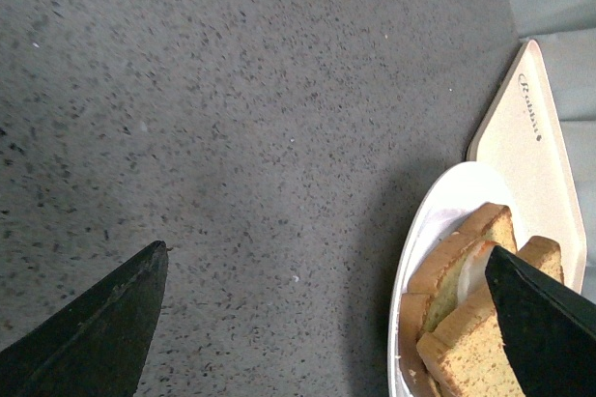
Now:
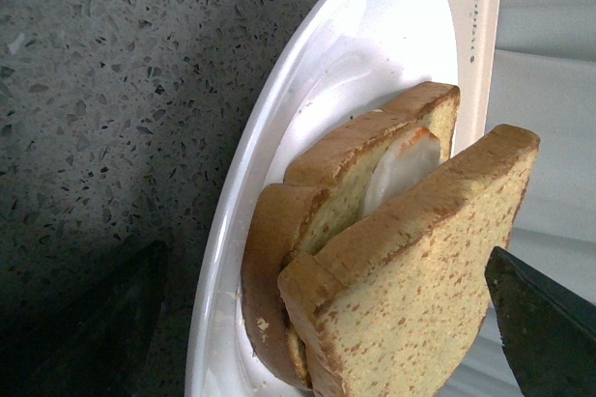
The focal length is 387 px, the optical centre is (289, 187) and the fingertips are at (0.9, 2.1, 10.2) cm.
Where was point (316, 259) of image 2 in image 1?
[433, 334]
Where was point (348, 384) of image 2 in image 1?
out of view
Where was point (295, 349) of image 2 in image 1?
[433, 386]
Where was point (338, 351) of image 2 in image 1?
[456, 383]
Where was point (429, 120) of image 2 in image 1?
[491, 232]
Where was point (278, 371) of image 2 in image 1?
out of view
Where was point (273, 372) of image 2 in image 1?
out of view
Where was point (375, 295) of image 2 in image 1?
[469, 350]
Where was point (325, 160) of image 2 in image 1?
[428, 277]
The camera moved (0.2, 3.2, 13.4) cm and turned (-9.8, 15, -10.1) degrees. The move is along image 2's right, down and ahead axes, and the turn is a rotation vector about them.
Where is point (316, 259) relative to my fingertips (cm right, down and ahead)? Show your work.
In image 1: (433, 334)
Lens distortion: small, but the parallax is too slight for a reliable depth
Estimated depth ≈ 11.2 cm
Right of the camera = (x - centre x) * depth / focal length = (316 - 289) * 11.2 / 387 = 0.8 cm
Down from the camera = (y - centre y) * depth / focal length = (259 - 187) * 11.2 / 387 = 2.1 cm
From the fingertips = (right, down, depth) - fingertips = (0.8, 2.1, 11.2) - (0.9, 2.1, 10.2) = (-0.1, 0.0, 1.0) cm
Between the fingers? maybe
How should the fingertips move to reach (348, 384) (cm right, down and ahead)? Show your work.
In image 1: out of view, so can't triangulate
Estimated depth ≈ 12.6 cm
Right of the camera = (x - centre x) * depth / focal length = (348 - 289) * 12.6 / 387 = 1.9 cm
Down from the camera = (y - centre y) * depth / focal length = (384 - 187) * 12.6 / 387 = 6.4 cm
From the fingertips = (right, down, depth) - fingertips = (1.9, 6.4, 12.6) - (0.9, 2.1, 10.2) = (1.0, 4.3, 2.4) cm
Between the fingers? no
